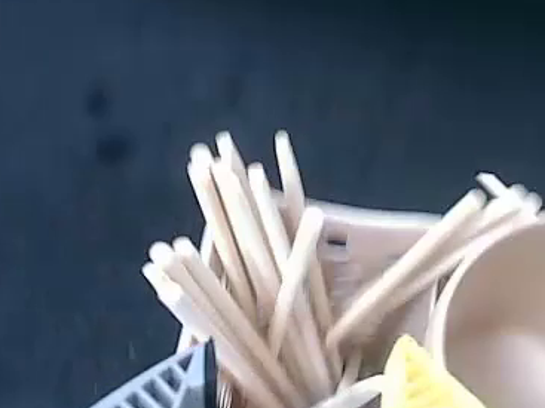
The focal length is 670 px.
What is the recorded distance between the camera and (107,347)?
35.8 cm

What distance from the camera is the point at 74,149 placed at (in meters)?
0.41

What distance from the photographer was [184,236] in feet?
1.26

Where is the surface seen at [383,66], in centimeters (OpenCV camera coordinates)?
(6.9, -8.6, 43.4)

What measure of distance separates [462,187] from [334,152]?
0.252ft

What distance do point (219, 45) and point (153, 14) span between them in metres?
0.05

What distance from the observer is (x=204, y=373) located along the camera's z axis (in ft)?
0.39

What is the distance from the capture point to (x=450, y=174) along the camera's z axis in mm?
403

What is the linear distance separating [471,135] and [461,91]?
0.103ft

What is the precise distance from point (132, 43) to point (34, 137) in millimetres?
88

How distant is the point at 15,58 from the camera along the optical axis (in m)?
0.43

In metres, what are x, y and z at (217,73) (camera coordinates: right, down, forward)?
(-0.035, -0.082, 0.431)

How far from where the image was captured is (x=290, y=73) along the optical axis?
0.43 metres

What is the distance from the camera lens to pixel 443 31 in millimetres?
445

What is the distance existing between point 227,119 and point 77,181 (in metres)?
0.10

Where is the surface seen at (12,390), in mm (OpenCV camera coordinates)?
(-138, 99, 348)

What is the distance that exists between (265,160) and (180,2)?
13.0 cm

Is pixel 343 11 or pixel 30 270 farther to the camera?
pixel 343 11

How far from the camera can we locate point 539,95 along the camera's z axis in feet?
1.39
